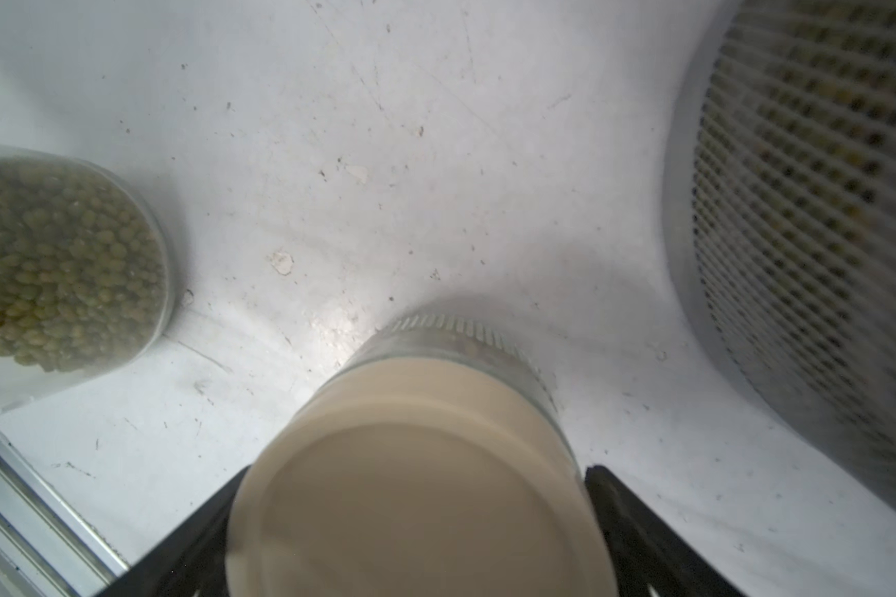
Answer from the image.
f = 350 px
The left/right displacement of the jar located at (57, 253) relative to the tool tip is 12 cm left.
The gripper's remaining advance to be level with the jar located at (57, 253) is 4 cm.
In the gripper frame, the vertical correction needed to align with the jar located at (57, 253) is 5 cm up.
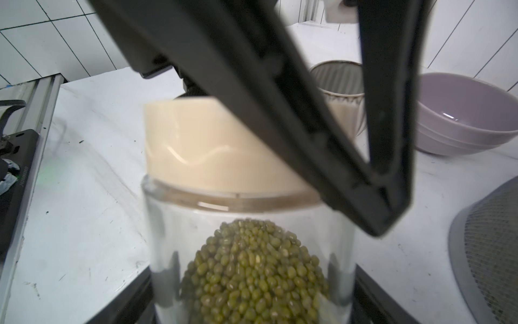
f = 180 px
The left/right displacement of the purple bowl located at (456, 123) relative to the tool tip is 21 cm right.
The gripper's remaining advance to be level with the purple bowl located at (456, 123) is 13 cm.
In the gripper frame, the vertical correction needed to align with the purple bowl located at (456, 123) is 4 cm up.
